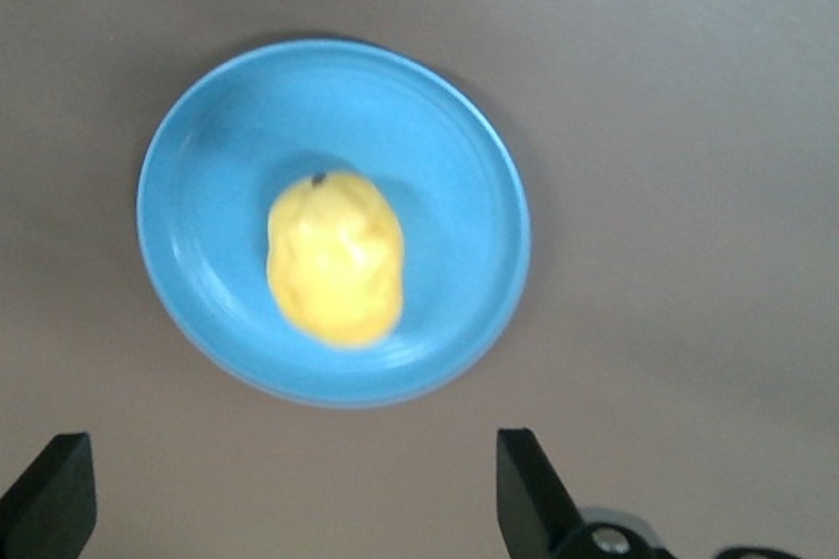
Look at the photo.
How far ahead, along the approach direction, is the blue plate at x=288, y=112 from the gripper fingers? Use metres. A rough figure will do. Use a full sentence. The gripper's remaining advance to be level with the blue plate at x=288, y=112 is 0.18 m.
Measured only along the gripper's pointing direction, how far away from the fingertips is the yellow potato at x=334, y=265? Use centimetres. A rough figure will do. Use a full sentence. Projected onto the approach axis, the distance from the fingertips to the yellow potato at x=334, y=265 comes to 15 cm.
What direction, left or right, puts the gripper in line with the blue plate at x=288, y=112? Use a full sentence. To grasp the blue plate at x=288, y=112, the jaws have to slide left.
